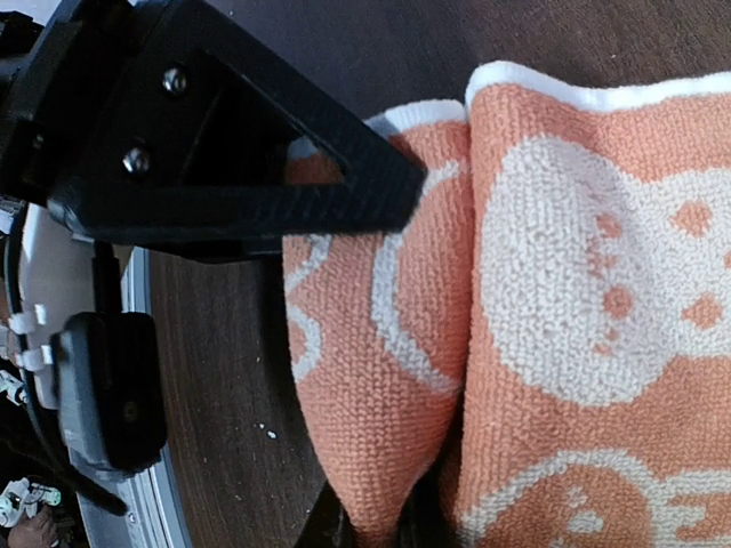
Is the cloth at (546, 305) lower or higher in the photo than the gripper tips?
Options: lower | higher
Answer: higher
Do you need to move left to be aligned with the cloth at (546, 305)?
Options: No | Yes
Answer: No
